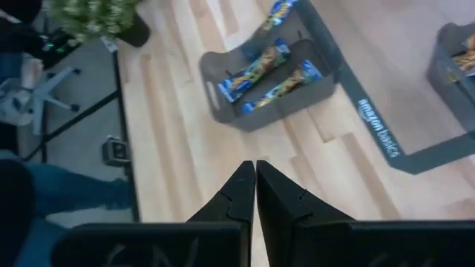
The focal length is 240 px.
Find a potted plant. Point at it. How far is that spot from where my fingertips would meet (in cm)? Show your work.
Where the fingertips would meet: pixel (259, 172), depth: about 10.9 cm
Potted plant: pixel (93, 18), depth: about 45.5 cm
Forward = object depth - fingertip depth = 45.5 - 10.9 = 34.6 cm
Right of the fingertips: about -28.1 cm
Down from the fingertips: about -23.2 cm
Straight-line distance = sqrt(forward^2 + right^2 + down^2) = sqrt(34.6^2 + (-28.1)^2 + (-23.2)^2) = 50.2 cm
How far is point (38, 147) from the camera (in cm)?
209.7
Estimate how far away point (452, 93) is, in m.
0.29
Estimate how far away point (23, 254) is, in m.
0.61
